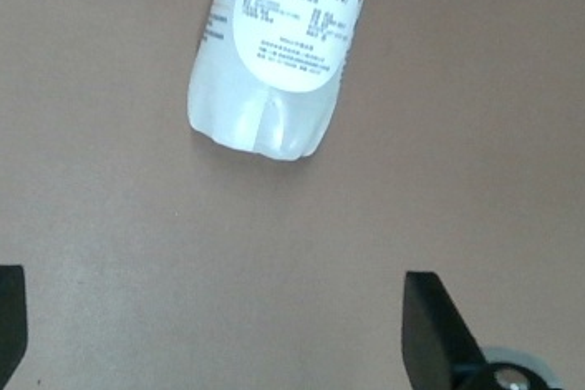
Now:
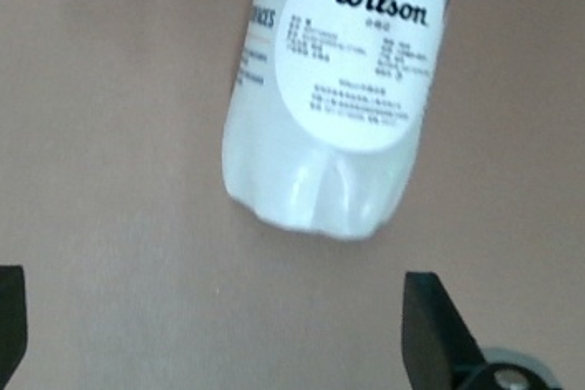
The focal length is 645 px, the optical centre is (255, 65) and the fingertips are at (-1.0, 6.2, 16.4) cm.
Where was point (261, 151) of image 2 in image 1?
[219, 90]
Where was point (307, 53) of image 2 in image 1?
[257, 17]
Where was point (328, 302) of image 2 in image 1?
[267, 218]
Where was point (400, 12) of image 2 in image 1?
out of view
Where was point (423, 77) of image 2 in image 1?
[342, 40]
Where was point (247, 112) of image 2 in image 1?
[210, 60]
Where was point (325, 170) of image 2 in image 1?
[266, 104]
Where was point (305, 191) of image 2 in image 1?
[250, 120]
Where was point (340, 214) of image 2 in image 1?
[276, 139]
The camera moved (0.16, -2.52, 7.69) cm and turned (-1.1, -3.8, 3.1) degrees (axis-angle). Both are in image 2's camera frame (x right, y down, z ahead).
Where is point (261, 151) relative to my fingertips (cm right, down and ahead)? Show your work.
In image 1: (219, 90)
Lens distortion: small
Corrected for the turn = (219, 90) rotated by (1.1, 3.8, -3.1) degrees = (263, 78)
Parallax in y = 78 - 151 = -73 px
Pixels from centre = 78 - 65 = 13 px
Depth = (focal length × move down - pixels from centre × move ahead) / parallax = (645 × (-2.52) - 13 × 7.69) / (-73) = (-1625.4 - 99.97) / (-73) = -1725.37 / (-73) = 23.6 cm
Right of the camera = (x - centre x) × depth / focal length = (261 - 255) × 23.6 / 645 = 0.2 cm
Down from the camera = (y - centre y) × depth / focal length = (151 - 65) × 23.6 / 645 = 3.1 cm
Offset = (right, down, depth) - fingertips = (0.2, 3.1, 23.6) - (-1.0, 6.2, 16.4) = (1.2, -3.1, 7.2) cm
Between the fingers? no
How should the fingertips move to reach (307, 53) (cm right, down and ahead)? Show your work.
In image 1: (257, 17)
Lens distortion: small
Corrected for the turn = (257, 17) rotated by (1.1, 3.8, -3.1) degrees = (297, 3)
Parallax in y = 3 - 53 = -50 px
Pixels from centre = 3 - 65 = -62 px
Depth = (focal length × move down - pixels from centre × move ahead) / parallax = (645 × (-2.52) - (-62) × 7.69) / (-50) = (-1625.4 - (-476.78)) / (-50) = -1148.62 / (-50) = 23.0 cm
Right of the camera = (x - centre x) × depth / focal length = (307 - 255) × 23.0 / 645 = 1.9 cm
Down from the camera = (y - centre y) × depth / focal length = (53 - 65) × 23.0 / 645 = -0.4 cm
Offset = (right, down, depth) - fingertips = (1.9, -0.4, 23.0) - (-1.0, 6.2, 16.4) = (2.9, -6.6, 6.6) cm
Between the fingers? no
